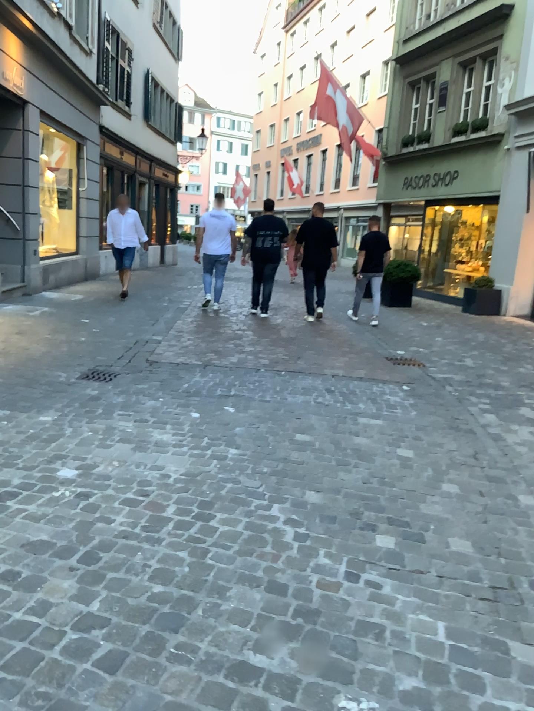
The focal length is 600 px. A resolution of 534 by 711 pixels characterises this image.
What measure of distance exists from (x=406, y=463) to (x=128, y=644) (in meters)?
2.08

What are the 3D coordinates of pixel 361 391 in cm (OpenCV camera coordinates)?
(79, 36, 490)

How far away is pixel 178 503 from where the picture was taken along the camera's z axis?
8.76 feet

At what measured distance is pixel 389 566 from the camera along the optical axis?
231 centimetres

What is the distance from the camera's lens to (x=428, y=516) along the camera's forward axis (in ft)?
9.14

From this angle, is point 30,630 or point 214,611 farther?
point 214,611

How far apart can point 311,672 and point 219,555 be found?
65 cm

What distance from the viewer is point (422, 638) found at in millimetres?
1905

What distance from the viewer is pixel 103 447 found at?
328 cm

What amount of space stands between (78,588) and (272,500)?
3.40 feet

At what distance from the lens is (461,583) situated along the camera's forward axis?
2.26 m

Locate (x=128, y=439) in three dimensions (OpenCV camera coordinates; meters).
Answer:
(-0.79, 0.53, 3.43)

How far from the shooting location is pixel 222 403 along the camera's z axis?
4273 mm

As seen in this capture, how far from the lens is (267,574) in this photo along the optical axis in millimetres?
2170

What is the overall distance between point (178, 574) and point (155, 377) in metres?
2.80

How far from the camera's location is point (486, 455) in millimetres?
3740

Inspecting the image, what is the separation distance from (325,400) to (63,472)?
7.24 feet

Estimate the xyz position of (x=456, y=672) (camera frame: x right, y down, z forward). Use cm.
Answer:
(57, 97, 178)

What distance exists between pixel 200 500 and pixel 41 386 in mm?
2214
